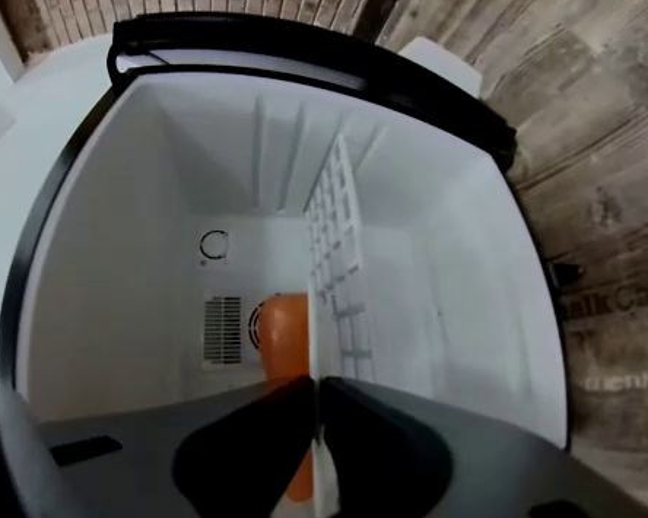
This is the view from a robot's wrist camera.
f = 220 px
From the camera, how far is the small vent grille seen at (224, 327)? Answer in cm. No need to be exact.

27 cm

In terms of distance to the camera, which is greater: the point at (388, 146) or the point at (419, 279)?

The point at (419, 279)

I need to know which is nearer the camera, the point at (197, 391) or the orange carrot seen at (280, 336).

The orange carrot seen at (280, 336)

Verify: the point at (206, 130) has smaller depth from the camera than the point at (218, 203). Yes or no?

Yes

